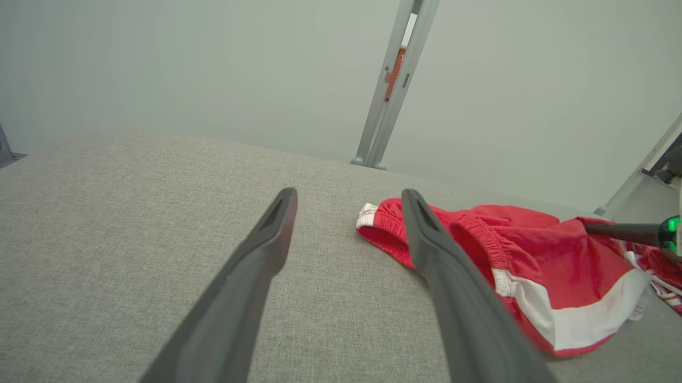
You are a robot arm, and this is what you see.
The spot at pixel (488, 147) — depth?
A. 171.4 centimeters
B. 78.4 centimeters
B
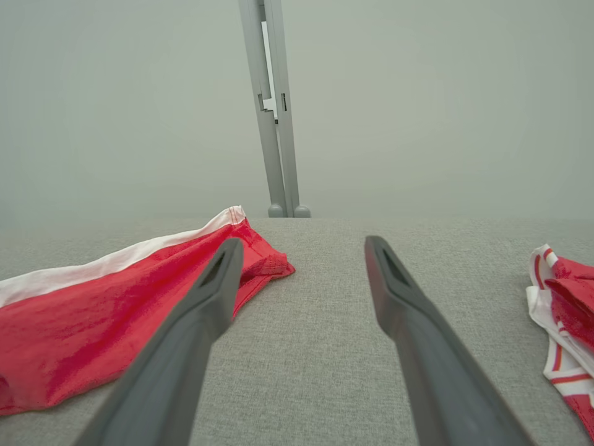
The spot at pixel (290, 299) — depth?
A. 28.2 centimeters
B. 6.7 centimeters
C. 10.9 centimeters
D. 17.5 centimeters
A
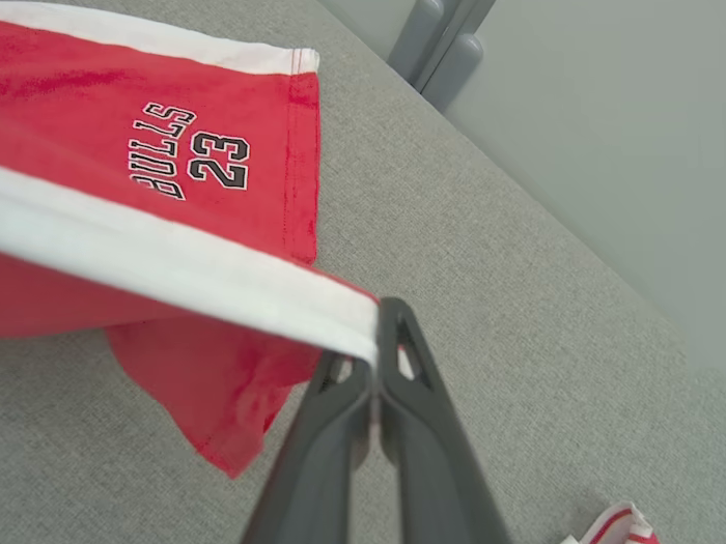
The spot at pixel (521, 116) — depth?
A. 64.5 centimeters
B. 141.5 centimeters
A
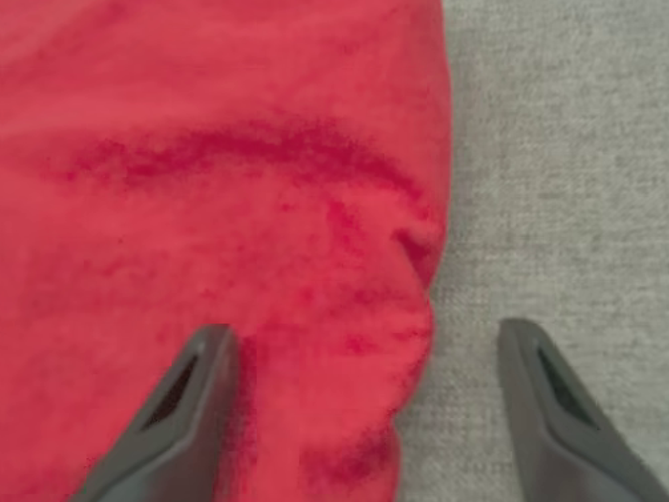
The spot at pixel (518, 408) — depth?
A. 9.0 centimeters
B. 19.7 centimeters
A
